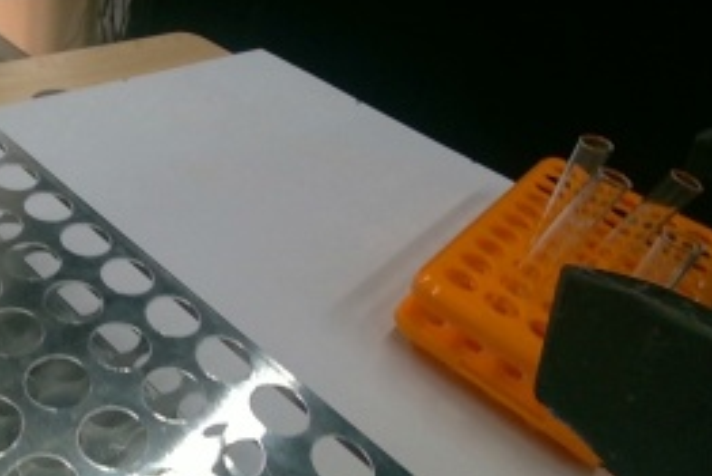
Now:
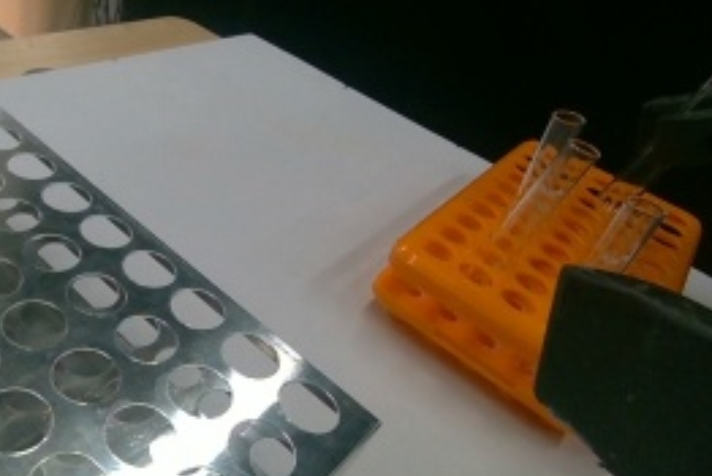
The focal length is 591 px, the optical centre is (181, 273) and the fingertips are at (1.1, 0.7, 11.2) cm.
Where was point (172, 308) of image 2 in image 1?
[197, 358]
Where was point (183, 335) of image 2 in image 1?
[209, 388]
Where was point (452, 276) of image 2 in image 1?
[477, 305]
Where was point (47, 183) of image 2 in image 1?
[66, 225]
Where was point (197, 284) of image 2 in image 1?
[222, 330]
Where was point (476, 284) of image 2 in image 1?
[502, 314]
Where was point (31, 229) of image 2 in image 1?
[50, 277]
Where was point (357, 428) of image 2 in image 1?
out of view
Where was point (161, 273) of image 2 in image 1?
[186, 320]
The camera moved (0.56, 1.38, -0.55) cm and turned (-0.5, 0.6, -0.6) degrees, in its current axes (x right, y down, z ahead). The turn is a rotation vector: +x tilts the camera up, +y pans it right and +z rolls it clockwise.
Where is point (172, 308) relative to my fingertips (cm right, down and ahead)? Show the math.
Same point in image 1: (197, 358)
Lens distortion: small
Corrected for the turn = (197, 358) rotated by (0.5, -0.6, 0.6) degrees = (190, 353)
Disparity in y = 353 − 308 = 45 px
Pixels from centre = 353 − 273 = 80 px
Depth = (focal length × move down − pixels from centre × move ahead) ÷ disparity = (591 × 1.38 − 80 × (-0.55)) ÷ 45 = (815.58 − (-44)) ÷ 45 = 859.58 ÷ 45 = 19.1 cm
Right of the camera = (x − centre x) × depth ÷ focal length = (172 − 181) × 19.1 ÷ 591 = -0.3 cm
Down from the camera = (y − centre y) × depth ÷ focal length = (308 − 273) × 19.1 ÷ 591 = 1.1 cm
From the fingertips = (right, down, depth) − fingertips = (-0.3, 1.1, 19.1) − (1.1, 0.7, 11.2) = (-1.4, 0.4, 7.9) cm
Would closing now pinch that exact spot? no
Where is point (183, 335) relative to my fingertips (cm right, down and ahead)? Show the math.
Same point in image 1: (209, 388)
Lens distortion: small
Corrected for the turn = (209, 388) rotated by (0.5, -0.6, 0.6) degrees = (202, 383)
Disparity in y = 383 − 335 = 48 px
Pixels from centre = 383 − 273 = 110 px
Depth = (focal length × move down − pixels from centre × move ahead) ÷ disparity = (591 × 1.38 − 110 × (-0.55)) ÷ 48 = (815.58 − (-60.5)) ÷ 48 = 876.08 ÷ 48 = 18.3 cm
Right of the camera = (x − centre x) × depth ÷ focal length = (183 − 181) × 18.3 ÷ 591 = 0.1 cm
Down from the camera = (y − centre y) × depth ÷ focal length = (335 − 273) × 18.3 ÷ 591 = 1.9 cm
From the fingertips = (right, down, depth) − fingertips = (0.1, 1.9, 18.3) − (1.1, 0.7, 11.2) = (-1.0, 1.2, 7.1) cm
Would closing now pinch that exact spot? no
